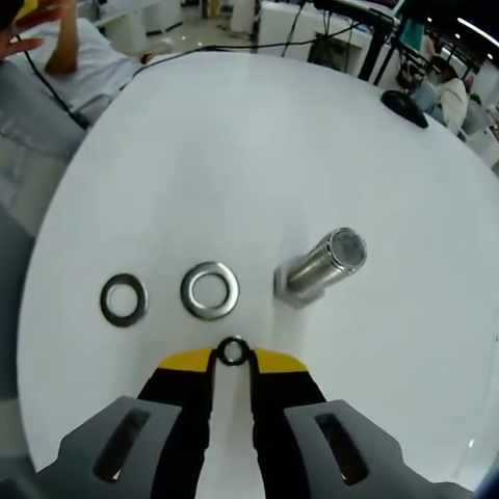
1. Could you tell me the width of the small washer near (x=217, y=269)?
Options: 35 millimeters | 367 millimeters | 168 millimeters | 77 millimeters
35 millimeters
